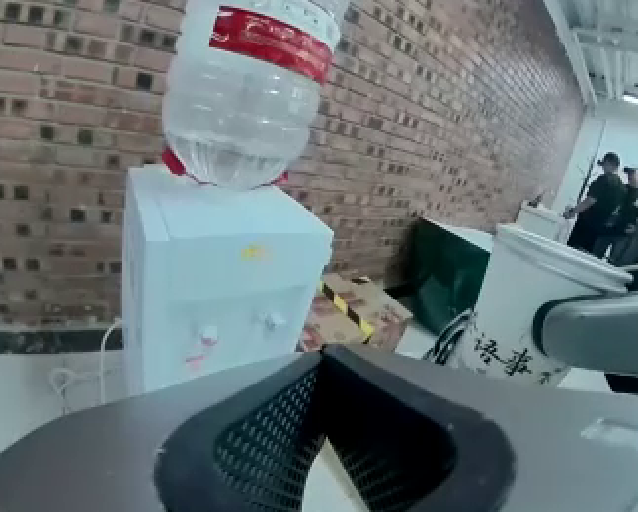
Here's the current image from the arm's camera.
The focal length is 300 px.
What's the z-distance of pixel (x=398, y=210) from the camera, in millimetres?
Its depth is about 1516 mm.
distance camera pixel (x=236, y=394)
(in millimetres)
It's 79 mm away.
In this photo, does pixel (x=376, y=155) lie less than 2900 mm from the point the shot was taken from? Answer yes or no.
Yes.
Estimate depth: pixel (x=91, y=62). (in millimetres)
The camera is 520 mm from pixel (x=91, y=62).
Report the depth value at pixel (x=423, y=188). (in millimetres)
I'd say 1556 mm.
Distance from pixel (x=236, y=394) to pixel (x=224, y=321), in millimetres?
About 392 mm.
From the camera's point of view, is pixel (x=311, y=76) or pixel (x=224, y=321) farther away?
I think pixel (x=224, y=321).
